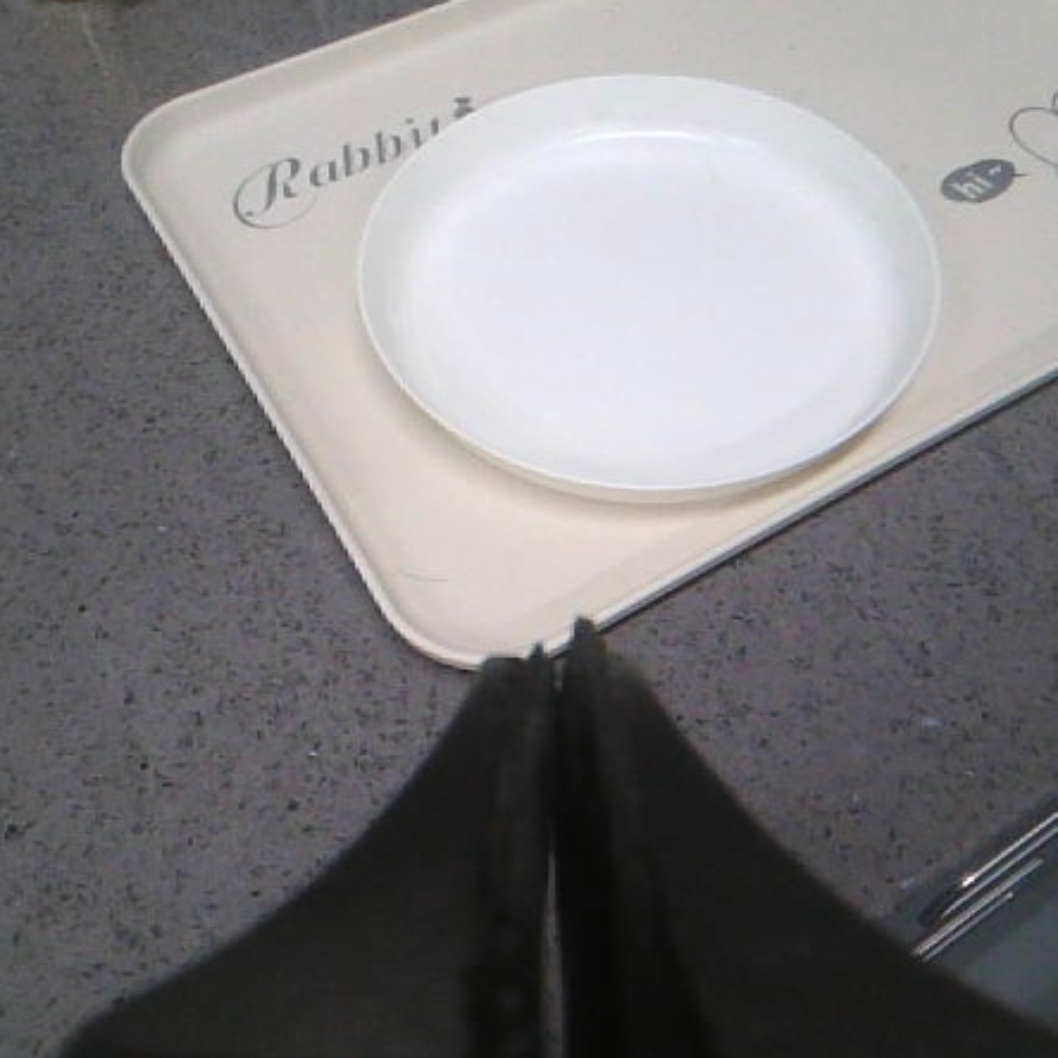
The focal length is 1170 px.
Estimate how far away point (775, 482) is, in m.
0.341
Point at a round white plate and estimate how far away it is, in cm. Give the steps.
Pixel: (644, 287)
Endpoints: (361, 288), (937, 288)
Apparent span = 937 - 361 = 576 px
Actual span ≈ 18.1 cm
Depth = focal length · actual span / apparent span = 1170 · 18.1 / 576 = 36.8 cm
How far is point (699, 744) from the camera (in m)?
0.305
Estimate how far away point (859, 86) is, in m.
0.450
